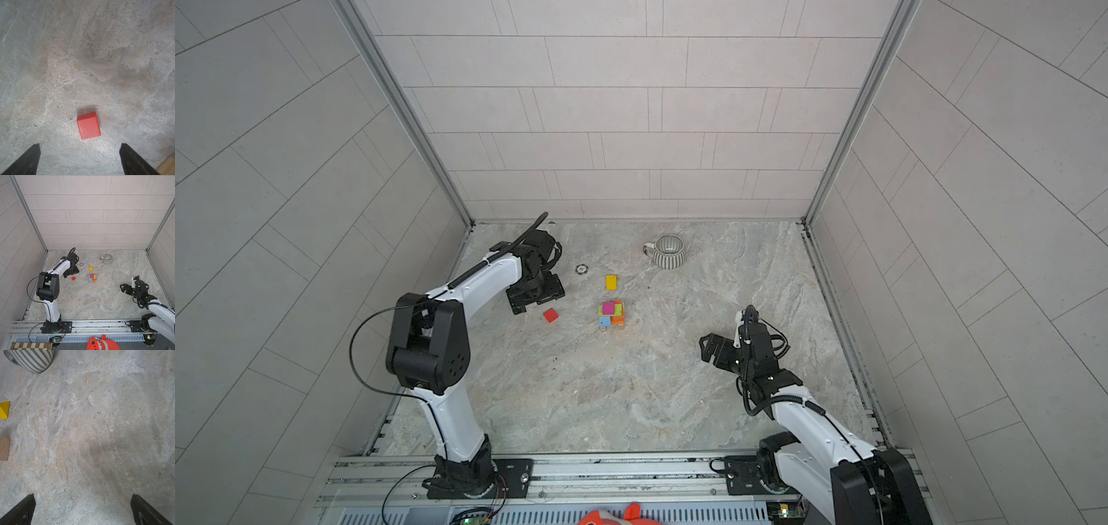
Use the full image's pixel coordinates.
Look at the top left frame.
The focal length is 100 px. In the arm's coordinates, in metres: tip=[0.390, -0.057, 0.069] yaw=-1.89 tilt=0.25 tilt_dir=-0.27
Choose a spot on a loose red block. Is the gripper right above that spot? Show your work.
Loose red block: pixel (88, 125)
Where the gripper would land: (79, 122)
Offset right in the picture ≈ 0.013 m
Offset up in the picture ≈ -0.004 m
Picture right, in the arm's axes = (cos(yaw), sin(yaw)) = (cos(-1.89), sin(-1.89)) = (-0.314, -0.949)
Picture up, in the arm's axes = (-sin(yaw), cos(yaw)) = (0.949, -0.314)
Move = offset right × picture right + offset up × picture up = 0.013 × (-0.314, -0.949) + (-0.004) × (0.949, -0.314) = (-0.008, -0.011) m
Target = tip + move = (0.390, -0.057) + (-0.008, -0.011) = (0.382, -0.068) m
Distance to move = √((-0.008)² + (-0.011)²) = 0.014 m
Lined up (within 0.02 m)? 0.014 < 0.02, so yes
